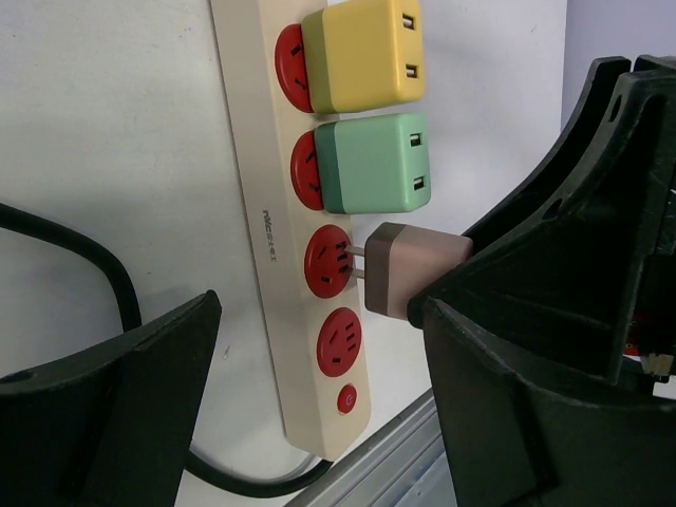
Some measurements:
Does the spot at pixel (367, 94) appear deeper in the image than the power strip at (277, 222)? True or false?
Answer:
false
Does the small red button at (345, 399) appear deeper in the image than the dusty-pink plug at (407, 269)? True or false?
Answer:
true
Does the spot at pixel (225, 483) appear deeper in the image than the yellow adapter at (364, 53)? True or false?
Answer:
true
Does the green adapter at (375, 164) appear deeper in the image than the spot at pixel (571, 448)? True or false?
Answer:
true
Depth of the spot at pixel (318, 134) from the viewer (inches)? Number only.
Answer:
7.2
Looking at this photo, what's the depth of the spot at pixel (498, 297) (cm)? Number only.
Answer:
15.8
